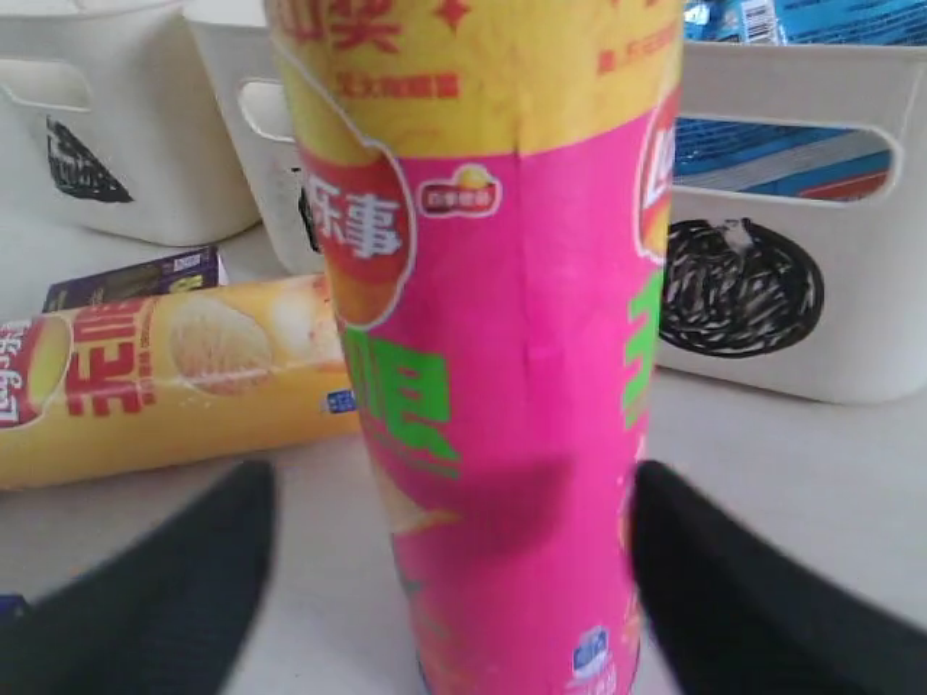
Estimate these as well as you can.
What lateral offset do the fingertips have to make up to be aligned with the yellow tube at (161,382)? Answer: Left 10.7 centimeters.
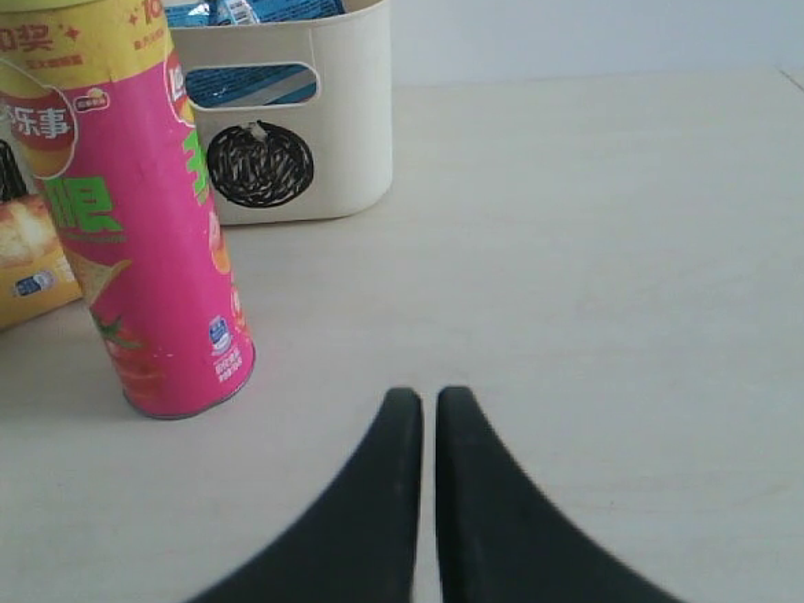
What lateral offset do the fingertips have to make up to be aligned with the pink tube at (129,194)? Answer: Left 11.5 centimeters.
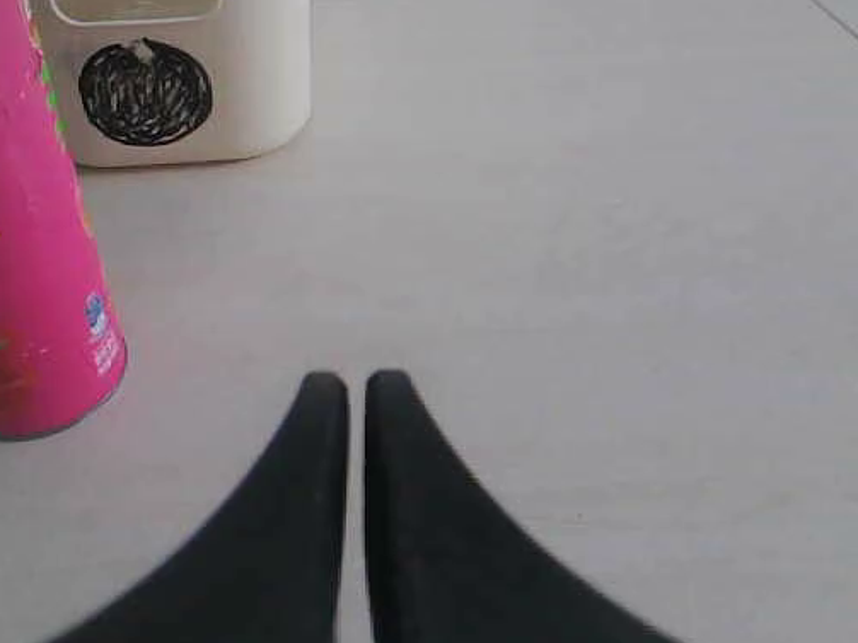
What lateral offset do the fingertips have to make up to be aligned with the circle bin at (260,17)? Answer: Left 4.9 centimeters.
